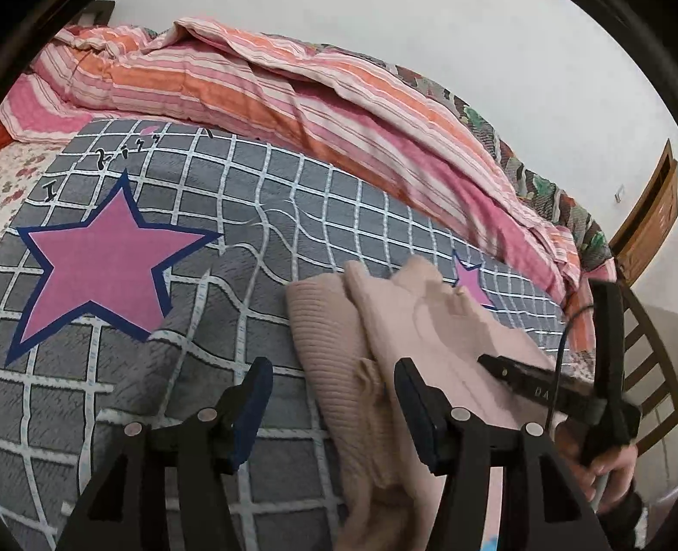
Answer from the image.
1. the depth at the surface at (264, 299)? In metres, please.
0.18m
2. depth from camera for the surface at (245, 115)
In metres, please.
0.31m
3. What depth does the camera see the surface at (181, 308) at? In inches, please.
4in
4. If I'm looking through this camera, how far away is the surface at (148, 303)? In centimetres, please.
13cm
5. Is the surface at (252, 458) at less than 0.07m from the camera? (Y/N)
N
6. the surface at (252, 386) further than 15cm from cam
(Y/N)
N
